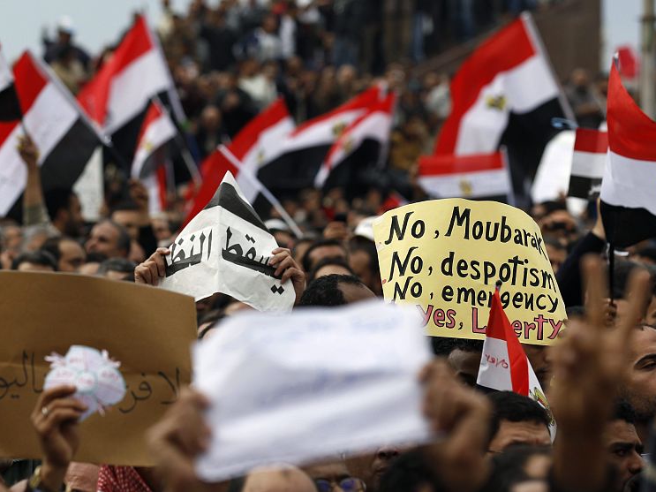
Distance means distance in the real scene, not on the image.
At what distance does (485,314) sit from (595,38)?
768 inches

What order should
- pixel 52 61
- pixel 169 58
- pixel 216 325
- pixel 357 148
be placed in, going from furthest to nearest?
pixel 169 58
pixel 52 61
pixel 357 148
pixel 216 325

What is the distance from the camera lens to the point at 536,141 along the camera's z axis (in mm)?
11154

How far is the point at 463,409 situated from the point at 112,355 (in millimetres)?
1364

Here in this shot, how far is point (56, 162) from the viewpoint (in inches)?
378

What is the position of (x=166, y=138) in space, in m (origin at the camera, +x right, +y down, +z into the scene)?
(-1.40, -0.93, 11.24)

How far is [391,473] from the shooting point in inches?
123

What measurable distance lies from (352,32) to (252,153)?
10476 mm

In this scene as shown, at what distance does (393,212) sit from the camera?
17.7ft

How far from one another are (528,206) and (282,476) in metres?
8.53

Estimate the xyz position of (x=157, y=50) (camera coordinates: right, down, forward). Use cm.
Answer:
(-156, -179, 1189)

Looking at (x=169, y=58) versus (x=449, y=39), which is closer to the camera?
(x=169, y=58)

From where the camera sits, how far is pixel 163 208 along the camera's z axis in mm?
11558

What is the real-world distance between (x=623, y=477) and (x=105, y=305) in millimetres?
1863

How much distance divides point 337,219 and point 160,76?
266cm

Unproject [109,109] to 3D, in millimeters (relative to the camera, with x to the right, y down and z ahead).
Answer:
(-2006, -1251, 11924)

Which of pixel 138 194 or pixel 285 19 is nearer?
pixel 138 194

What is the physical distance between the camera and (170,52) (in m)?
19.7

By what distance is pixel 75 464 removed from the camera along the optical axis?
12.9 ft

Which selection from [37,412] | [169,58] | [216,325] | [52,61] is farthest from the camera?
[169,58]

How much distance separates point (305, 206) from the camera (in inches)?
537

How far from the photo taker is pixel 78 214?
10.0 meters

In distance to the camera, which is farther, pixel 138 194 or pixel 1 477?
pixel 138 194
